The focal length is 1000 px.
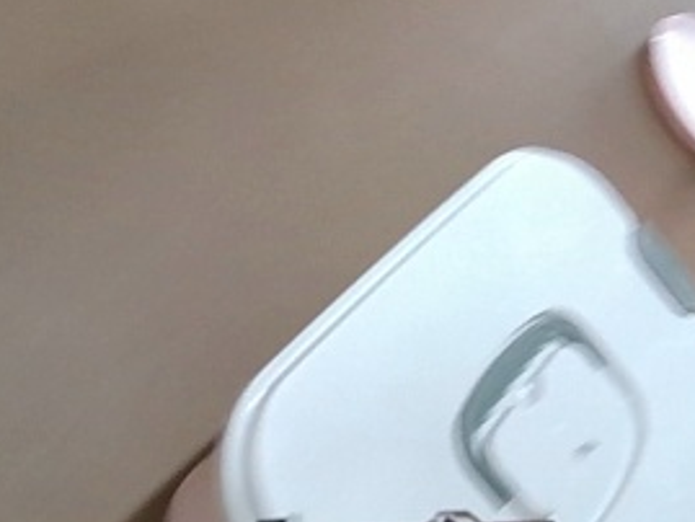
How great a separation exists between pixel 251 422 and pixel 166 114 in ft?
1.002

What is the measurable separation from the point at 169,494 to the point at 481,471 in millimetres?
185

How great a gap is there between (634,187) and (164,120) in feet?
1.483

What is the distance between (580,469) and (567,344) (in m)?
0.069

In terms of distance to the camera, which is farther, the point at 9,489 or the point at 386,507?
the point at 9,489

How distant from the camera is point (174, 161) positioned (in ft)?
2.151

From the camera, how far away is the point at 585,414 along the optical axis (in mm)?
521

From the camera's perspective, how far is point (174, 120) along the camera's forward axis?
67.0 cm

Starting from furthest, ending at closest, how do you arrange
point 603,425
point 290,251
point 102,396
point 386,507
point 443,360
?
point 290,251
point 102,396
point 603,425
point 443,360
point 386,507

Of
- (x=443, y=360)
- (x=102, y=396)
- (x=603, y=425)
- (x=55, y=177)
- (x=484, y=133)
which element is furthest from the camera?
(x=484, y=133)

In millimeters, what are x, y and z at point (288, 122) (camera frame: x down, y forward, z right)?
(-99, 721, -42)

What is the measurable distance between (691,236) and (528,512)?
0.524 metres

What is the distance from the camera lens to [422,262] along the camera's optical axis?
508 mm

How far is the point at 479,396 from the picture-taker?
48.8 centimetres

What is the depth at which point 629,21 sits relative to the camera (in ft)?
3.399

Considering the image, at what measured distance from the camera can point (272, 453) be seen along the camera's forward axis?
41.6 centimetres

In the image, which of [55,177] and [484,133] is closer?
[55,177]

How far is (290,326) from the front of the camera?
646mm

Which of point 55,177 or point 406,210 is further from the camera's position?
point 406,210

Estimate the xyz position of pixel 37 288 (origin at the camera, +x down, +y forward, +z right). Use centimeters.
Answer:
(1.5, 57.0, -17.3)

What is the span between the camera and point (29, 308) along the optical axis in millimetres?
562

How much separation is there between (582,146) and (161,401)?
483mm

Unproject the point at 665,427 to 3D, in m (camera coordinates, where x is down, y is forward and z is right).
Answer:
(0.093, 0.548, 0.177)
